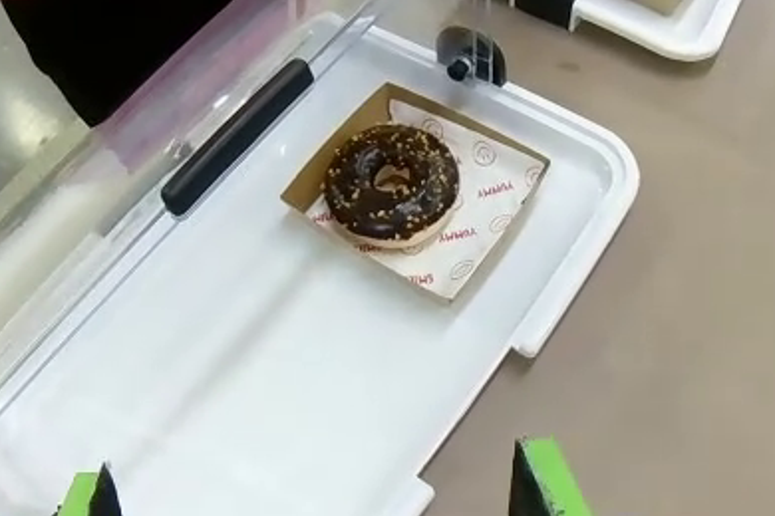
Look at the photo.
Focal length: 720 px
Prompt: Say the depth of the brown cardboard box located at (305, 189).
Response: 0.504 metres.

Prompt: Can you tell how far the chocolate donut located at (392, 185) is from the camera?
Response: 0.491 metres.

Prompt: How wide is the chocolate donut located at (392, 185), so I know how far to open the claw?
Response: 0.091 metres.

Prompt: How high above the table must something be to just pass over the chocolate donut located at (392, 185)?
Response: 0.037 metres.

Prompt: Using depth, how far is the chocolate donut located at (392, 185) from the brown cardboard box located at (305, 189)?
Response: 0.061 metres.

